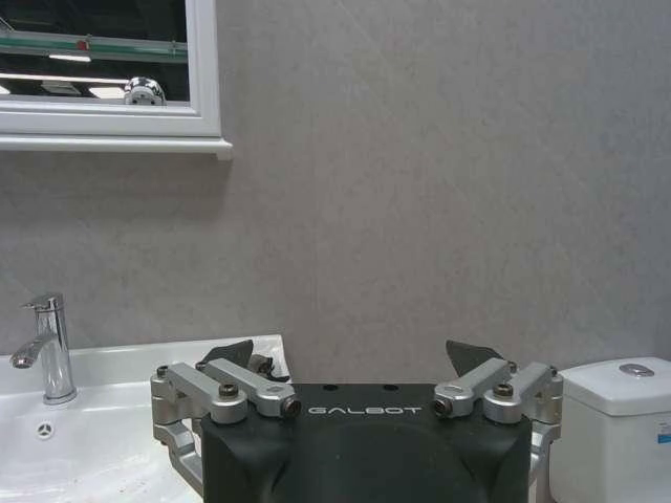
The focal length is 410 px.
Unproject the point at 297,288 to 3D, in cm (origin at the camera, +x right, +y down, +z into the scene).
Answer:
(-6.9, 7.5, 87.0)

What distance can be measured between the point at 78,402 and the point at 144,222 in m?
0.344

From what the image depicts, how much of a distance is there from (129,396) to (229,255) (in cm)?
31.8

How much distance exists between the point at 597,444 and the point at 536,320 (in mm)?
300

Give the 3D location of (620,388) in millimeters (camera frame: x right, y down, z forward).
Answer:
(669, 310, 921)

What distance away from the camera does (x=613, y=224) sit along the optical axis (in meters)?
1.054

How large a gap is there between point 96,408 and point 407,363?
0.636 meters

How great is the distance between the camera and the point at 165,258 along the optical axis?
2.632 ft

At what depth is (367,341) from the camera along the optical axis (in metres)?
0.920

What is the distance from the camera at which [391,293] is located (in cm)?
92.5

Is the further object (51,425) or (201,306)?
(201,306)

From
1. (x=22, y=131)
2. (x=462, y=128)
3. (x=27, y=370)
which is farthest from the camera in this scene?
(x=462, y=128)

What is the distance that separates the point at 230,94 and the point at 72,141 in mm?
300

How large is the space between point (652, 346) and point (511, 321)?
46.5cm

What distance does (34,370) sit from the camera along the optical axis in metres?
0.744

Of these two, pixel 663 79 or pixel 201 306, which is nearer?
pixel 201 306

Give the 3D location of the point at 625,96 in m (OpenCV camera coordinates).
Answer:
(0.755, -0.400, 1.022)

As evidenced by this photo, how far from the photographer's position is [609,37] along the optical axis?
0.991 m

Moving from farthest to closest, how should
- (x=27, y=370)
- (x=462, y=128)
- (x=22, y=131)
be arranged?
(x=462, y=128)
(x=27, y=370)
(x=22, y=131)

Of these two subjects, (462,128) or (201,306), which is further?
(462,128)

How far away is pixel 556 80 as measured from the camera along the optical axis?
38.33 inches

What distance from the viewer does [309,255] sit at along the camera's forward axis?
2.854ft

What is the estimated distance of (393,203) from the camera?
0.906 m
